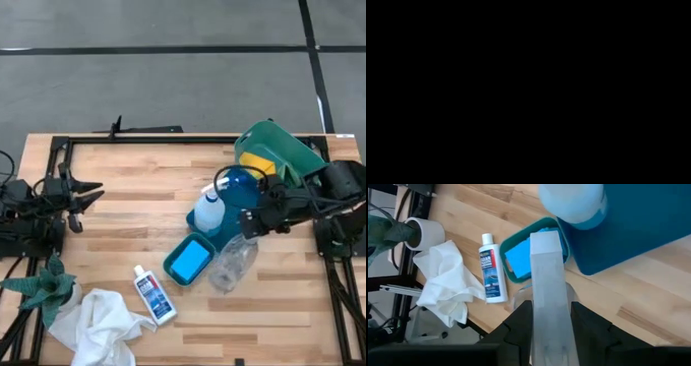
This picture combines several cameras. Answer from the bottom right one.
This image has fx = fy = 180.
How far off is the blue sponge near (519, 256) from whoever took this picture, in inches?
15.1

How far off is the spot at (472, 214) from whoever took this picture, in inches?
20.5

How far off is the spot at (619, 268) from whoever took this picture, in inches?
14.3

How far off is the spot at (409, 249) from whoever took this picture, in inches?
25.3

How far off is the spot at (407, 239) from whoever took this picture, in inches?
20.0

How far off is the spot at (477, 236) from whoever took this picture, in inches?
20.5

